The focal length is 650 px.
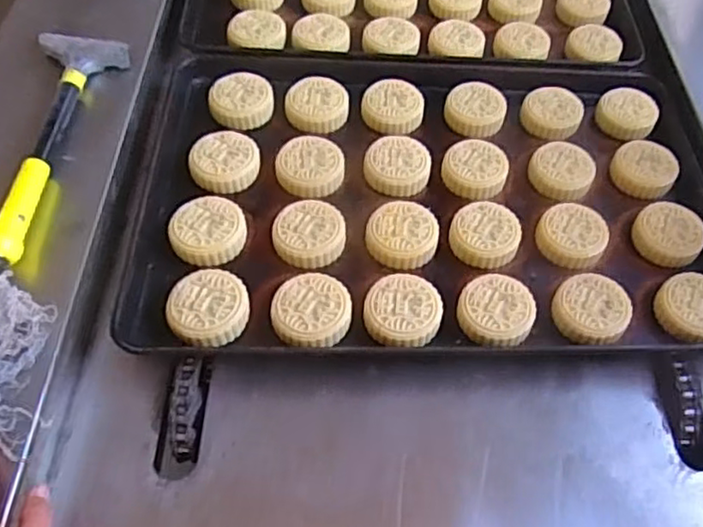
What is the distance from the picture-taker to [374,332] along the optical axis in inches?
23.27

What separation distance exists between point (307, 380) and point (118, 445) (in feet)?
0.54

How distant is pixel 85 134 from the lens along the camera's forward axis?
72.8 cm

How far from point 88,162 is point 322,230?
25.8cm

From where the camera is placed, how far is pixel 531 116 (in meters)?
0.76

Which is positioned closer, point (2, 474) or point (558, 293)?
point (2, 474)

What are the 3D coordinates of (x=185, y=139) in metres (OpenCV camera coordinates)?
(-0.182, -0.138, 0.744)

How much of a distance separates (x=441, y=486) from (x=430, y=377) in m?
0.10

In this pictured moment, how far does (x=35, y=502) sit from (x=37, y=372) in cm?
10.6

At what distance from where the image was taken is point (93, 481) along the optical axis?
54.8 centimetres

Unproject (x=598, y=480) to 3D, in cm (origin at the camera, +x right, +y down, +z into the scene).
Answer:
(21.3, 18.7, 54.2)

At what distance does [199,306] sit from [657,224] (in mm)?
461

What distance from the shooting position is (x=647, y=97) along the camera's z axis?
29.80 inches

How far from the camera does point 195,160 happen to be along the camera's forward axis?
69.9cm

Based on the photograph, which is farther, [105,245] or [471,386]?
[105,245]

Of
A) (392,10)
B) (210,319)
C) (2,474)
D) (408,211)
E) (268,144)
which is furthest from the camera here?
(392,10)

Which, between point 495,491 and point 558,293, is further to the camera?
point 558,293

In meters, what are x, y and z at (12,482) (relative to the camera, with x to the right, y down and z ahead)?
(-0.244, 0.159, 0.496)

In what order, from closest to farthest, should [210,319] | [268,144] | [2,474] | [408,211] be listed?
[2,474] → [210,319] → [408,211] → [268,144]

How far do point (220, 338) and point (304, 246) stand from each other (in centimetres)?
11.8

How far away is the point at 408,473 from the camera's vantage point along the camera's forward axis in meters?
0.55

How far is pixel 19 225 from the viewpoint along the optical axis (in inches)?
24.30

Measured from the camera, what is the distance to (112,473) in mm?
551
